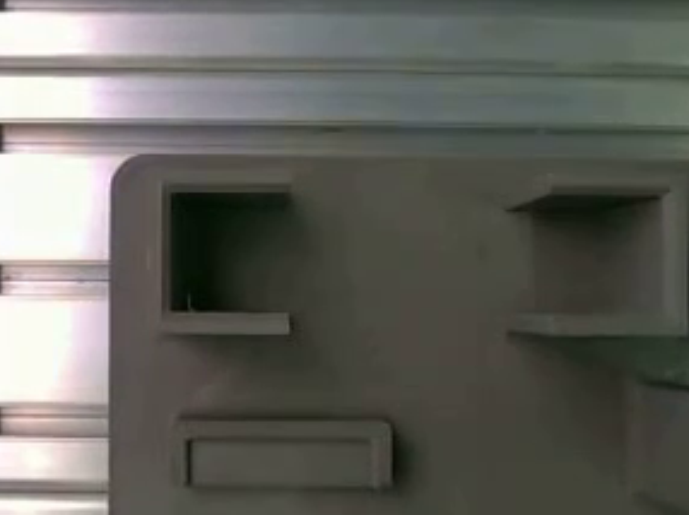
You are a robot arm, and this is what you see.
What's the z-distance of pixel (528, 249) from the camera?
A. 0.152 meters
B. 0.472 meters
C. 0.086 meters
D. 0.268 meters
D
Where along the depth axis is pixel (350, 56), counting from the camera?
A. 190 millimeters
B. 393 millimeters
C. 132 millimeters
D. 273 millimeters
D
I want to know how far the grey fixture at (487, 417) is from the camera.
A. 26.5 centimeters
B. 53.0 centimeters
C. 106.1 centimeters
A
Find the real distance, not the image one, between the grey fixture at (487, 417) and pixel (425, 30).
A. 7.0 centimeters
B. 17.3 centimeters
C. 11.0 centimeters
C
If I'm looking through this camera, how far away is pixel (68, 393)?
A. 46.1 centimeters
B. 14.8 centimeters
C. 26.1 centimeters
C
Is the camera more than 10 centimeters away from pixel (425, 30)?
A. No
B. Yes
B
